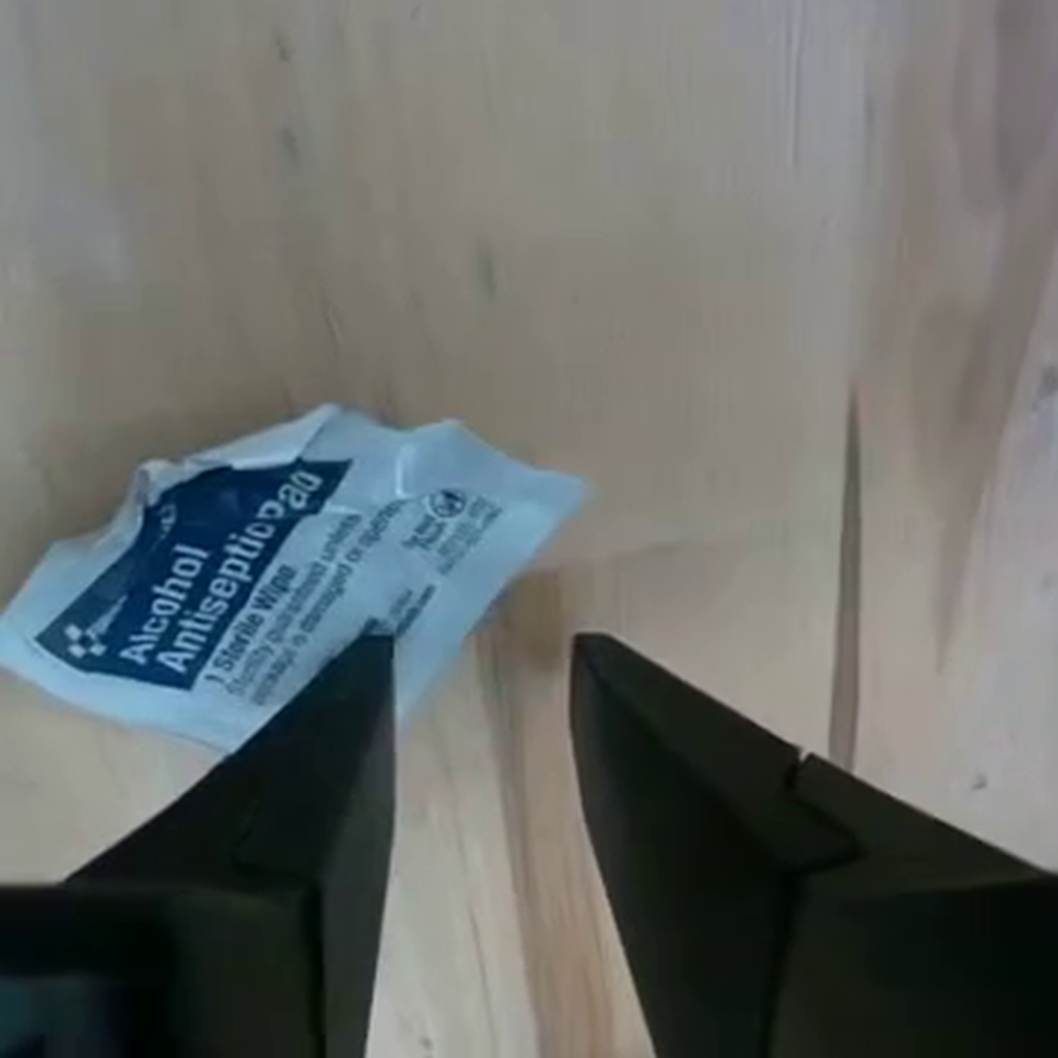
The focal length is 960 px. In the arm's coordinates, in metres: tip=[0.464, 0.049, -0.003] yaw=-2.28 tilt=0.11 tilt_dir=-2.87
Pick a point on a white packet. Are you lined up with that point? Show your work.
White packet: pixel (342, 527)
Where the gripper would land: (499, 664)
Offset right in the picture: about -0.018 m
Offset up in the picture: about 0.020 m
Picture right, in the arm's axes = (cos(yaw), sin(yaw)) = (cos(-2.28), sin(-2.28)) = (-0.651, -0.759)
Picture up, in the arm's axes = (-sin(yaw), cos(yaw)) = (0.759, -0.651)
Move = offset right * picture right + offset up * picture up = -0.018 * (-0.651, -0.759) + 0.020 * (0.759, -0.651) = (0.027, 0.001) m
New position = tip + move = (0.464, 0.049) + (0.027, 0.001) = (0.491, 0.050) m
Length of the move = sqrt(0.027^2 + 0.001^2) = 0.027 m
Lined up (within 0.02 m)? 0.027 >= 0.02, so no
